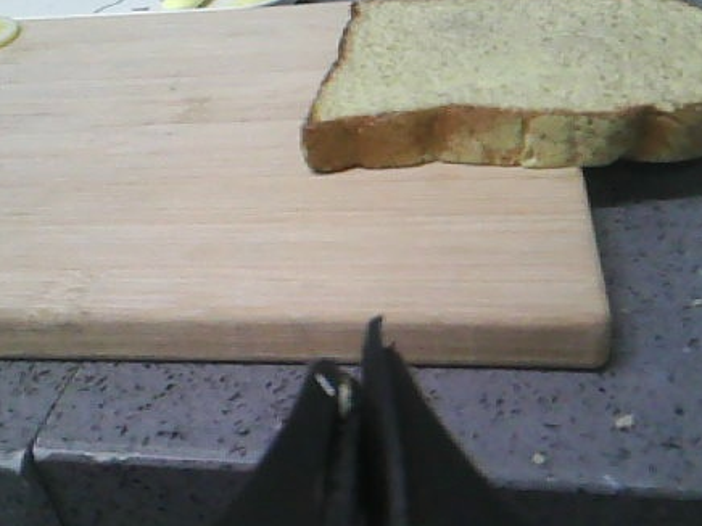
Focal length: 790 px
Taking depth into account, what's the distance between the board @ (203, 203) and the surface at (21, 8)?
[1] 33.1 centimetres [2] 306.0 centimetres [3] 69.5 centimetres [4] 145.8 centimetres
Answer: [1] 33.1 centimetres
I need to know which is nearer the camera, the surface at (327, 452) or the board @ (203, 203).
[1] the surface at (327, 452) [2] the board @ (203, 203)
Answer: [1] the surface at (327, 452)
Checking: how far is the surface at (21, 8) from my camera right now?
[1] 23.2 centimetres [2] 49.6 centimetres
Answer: [2] 49.6 centimetres
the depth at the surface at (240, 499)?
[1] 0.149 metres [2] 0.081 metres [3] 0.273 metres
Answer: [2] 0.081 metres
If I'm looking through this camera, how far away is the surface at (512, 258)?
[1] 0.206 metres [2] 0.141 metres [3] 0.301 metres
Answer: [1] 0.206 metres
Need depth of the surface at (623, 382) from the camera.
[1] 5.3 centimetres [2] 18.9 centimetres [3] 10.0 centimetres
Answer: [2] 18.9 centimetres
